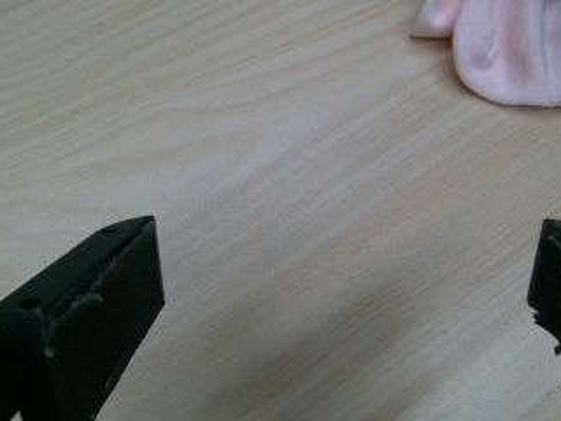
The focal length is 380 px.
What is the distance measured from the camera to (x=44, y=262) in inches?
5.30

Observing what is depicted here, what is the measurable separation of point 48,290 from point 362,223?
101mm

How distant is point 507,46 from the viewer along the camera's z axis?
156 mm

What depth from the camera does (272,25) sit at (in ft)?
0.556

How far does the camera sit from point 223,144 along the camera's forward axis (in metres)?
0.149

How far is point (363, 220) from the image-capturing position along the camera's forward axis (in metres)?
0.139

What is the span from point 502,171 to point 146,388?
0.151 meters

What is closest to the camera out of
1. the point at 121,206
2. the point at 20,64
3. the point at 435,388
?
the point at 435,388

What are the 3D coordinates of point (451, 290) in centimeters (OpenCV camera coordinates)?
(6.1, 2.8, 13.0)

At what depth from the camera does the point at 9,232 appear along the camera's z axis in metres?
0.138

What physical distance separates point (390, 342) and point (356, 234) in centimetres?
3.9

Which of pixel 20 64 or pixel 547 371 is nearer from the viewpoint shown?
pixel 547 371

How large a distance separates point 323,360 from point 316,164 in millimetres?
71

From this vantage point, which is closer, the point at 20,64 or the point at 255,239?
the point at 255,239

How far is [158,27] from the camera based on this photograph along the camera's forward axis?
168 mm

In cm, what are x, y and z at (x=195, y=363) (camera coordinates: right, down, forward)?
(-2.7, 4.9, 12.3)

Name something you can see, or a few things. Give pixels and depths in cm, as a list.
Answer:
- crumpled sock (518, 48): 15.3 cm

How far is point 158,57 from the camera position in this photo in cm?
16.3
